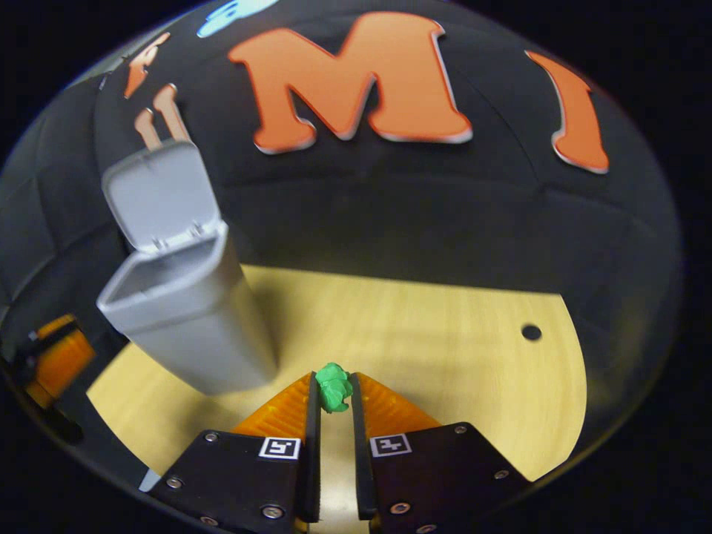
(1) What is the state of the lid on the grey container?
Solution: Open
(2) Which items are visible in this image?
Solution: Gripper, green object, grey bin, wooden surface, orange letters, dark fabric
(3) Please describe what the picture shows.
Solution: A gripper with orange and black fingers holds a small green crumpled object above a light wooden surface, near a small grey container and in front of dark fabric bearing orange letters.
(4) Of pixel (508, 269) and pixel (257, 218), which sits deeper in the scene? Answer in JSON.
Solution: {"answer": "pixel (257, 218)"}
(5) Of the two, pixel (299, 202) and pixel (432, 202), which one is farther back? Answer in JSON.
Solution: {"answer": "pixel (299, 202)"}
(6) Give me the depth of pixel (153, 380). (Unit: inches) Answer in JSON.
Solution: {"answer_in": 16.1}
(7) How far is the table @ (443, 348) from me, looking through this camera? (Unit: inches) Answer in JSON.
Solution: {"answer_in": 17.4}
